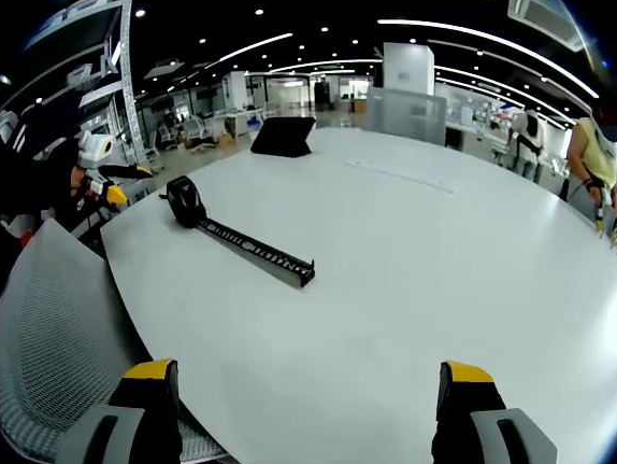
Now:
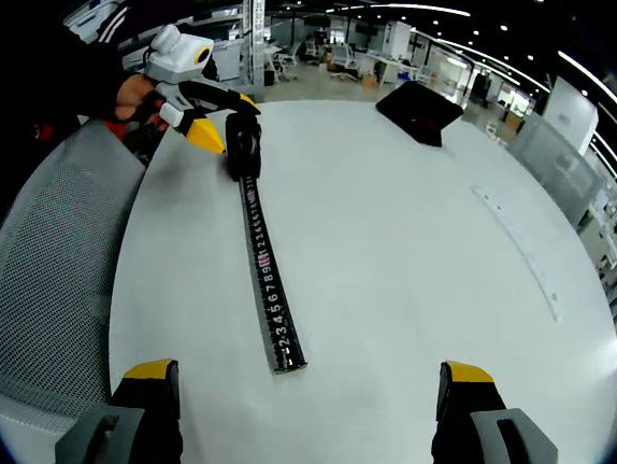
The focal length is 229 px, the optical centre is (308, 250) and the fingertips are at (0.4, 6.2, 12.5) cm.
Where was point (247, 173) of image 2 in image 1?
[198, 219]
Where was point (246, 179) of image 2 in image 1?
[200, 222]
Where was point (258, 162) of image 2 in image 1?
[202, 208]
